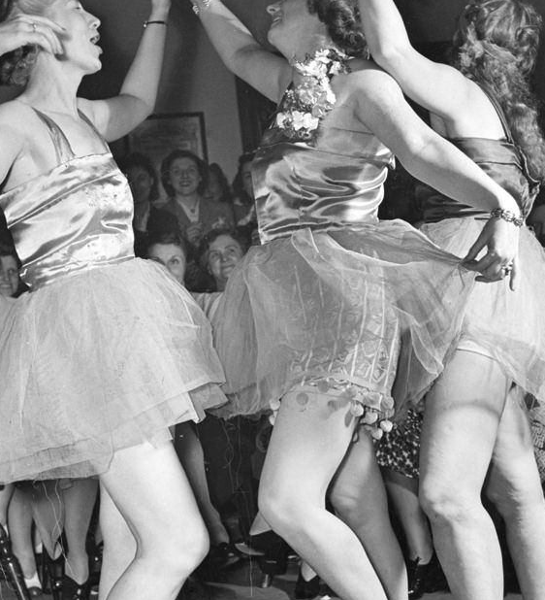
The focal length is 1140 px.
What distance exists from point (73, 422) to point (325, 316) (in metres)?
0.54

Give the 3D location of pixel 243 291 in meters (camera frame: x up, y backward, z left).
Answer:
(0.02, -2.48, 0.06)

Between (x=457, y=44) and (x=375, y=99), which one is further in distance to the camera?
(x=457, y=44)

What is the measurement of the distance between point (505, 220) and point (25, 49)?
1151 millimetres

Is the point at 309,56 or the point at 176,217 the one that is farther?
the point at 176,217

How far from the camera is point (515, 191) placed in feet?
8.44

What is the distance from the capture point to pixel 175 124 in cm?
408

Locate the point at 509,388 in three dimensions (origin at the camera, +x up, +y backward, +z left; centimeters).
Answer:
(-20, -252, -52)

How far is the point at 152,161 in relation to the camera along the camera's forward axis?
4.13 m

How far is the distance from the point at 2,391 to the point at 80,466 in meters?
0.23

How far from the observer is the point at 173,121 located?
4.08 m

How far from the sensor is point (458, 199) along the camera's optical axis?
2.20m

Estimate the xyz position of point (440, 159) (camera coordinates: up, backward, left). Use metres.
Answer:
(0.26, -2.19, -0.32)

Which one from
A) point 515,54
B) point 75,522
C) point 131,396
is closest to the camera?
point 131,396

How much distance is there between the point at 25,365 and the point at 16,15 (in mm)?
818

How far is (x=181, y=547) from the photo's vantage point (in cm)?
219

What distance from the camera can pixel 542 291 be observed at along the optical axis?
8.55ft

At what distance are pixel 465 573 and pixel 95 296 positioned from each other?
944 millimetres

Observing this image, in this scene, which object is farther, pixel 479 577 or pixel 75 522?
pixel 75 522

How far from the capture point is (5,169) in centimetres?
234

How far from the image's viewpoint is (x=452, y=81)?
8.36ft

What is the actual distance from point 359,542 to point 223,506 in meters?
1.84

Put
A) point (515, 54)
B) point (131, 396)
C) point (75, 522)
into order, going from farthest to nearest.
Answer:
point (75, 522) > point (515, 54) > point (131, 396)
